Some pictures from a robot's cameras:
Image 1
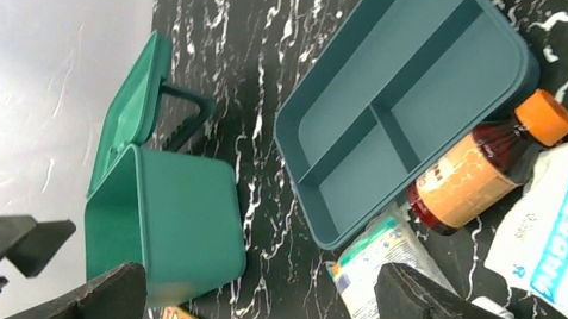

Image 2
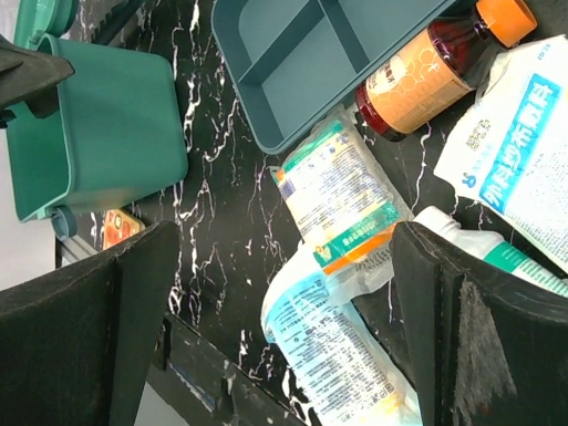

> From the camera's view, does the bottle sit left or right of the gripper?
Right
